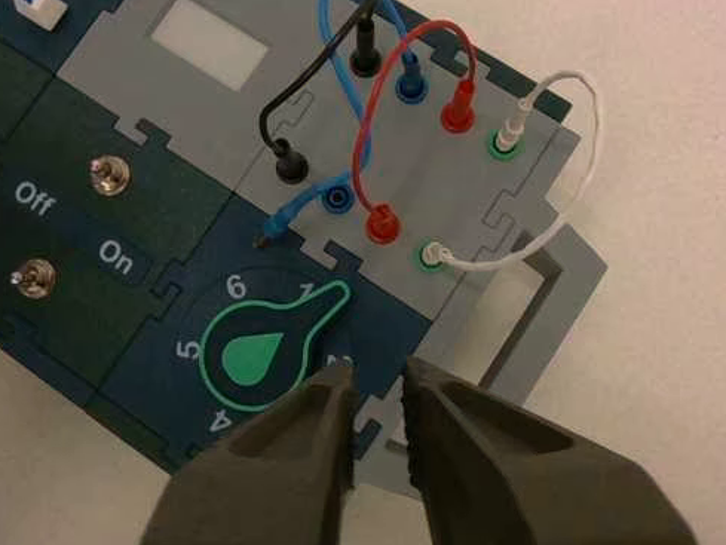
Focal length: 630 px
At what distance from the camera does the spot at pixel (354, 521) appear in centimeters? Just the number.
31.6
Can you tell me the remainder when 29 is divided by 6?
The remainder is 5.
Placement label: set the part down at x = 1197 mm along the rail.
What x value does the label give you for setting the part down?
The label gives an x value of 1197 mm.
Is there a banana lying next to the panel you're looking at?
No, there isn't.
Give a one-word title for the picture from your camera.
Switchboard
How far does the camera sit from the green knob @ (260, 352) in centimeters? Just the number.
23.4
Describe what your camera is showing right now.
A dark gripper is above a modular panel with toggle switches, a numbered rotary dial and several coloured cables plugged into sockets, resting on a pale surface.
